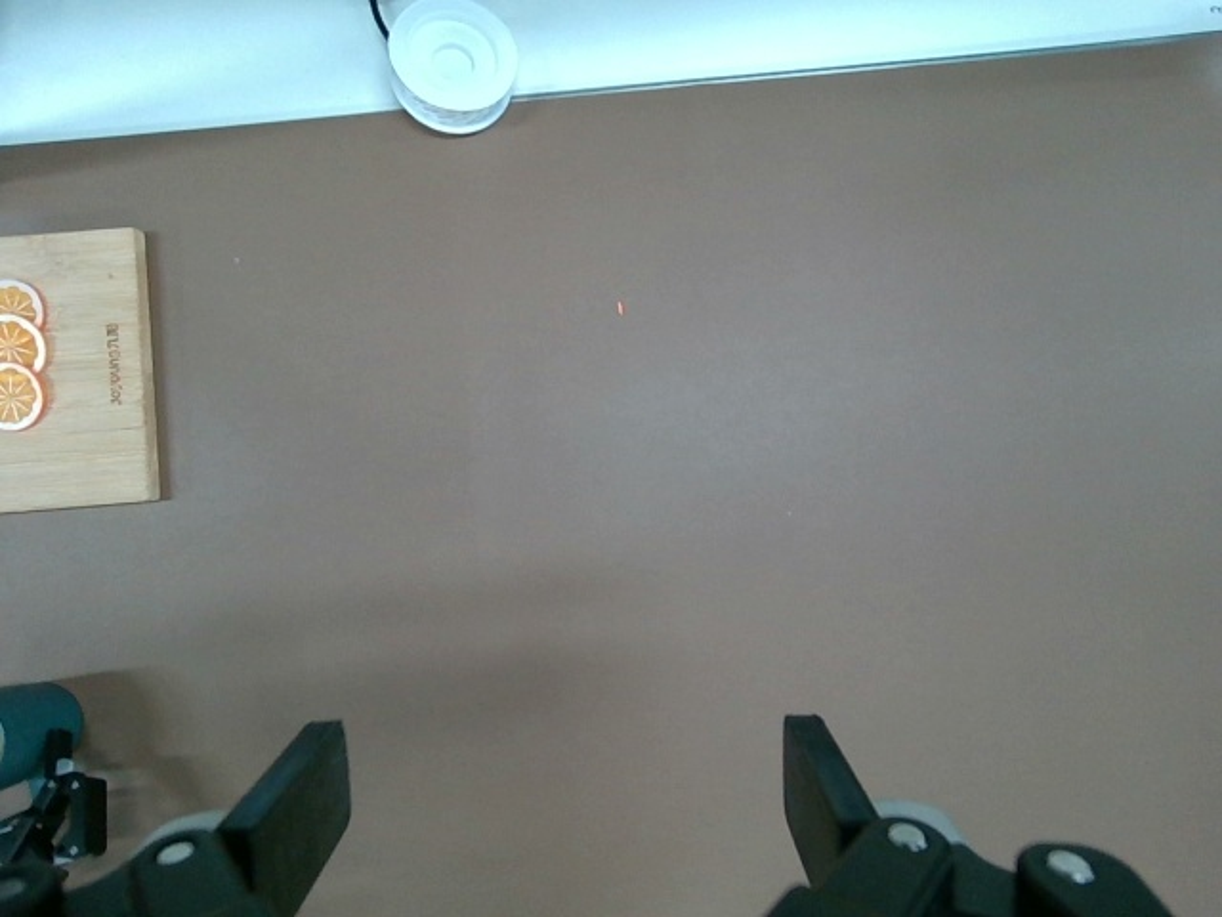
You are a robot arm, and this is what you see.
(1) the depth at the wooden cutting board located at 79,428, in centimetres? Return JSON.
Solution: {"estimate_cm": 62.1}
